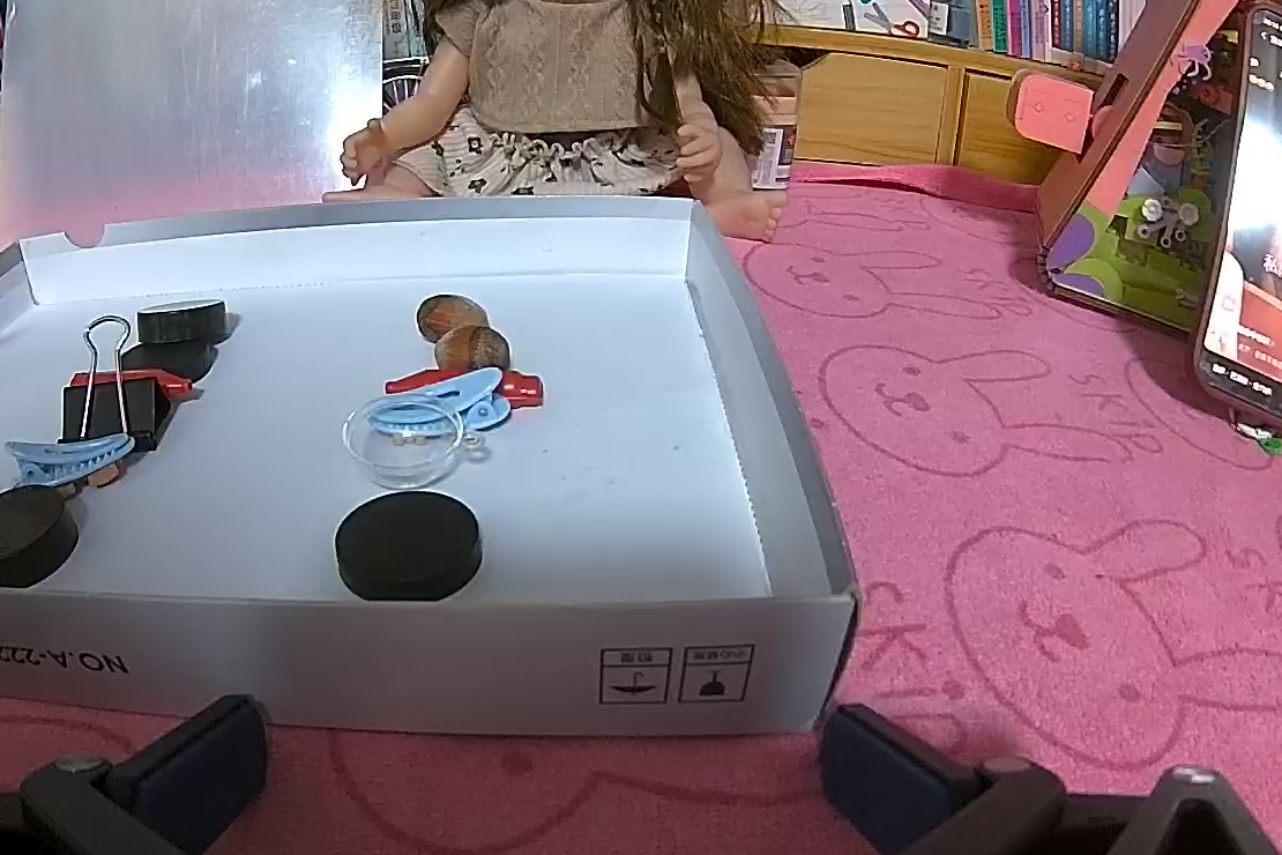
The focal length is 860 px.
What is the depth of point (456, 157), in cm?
41.7
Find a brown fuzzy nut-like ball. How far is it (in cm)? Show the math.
Pixel: (468, 347)
Edges: (434, 347), (508, 347)
Size in pixels = 508 - 434 = 74 px
Physical size: about 2.3 cm
Depth = focal length * physical size / size in pixels = 860 * 2.3 / 74 = 26.7 cm
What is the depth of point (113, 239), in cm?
32.5
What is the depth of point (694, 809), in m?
0.15
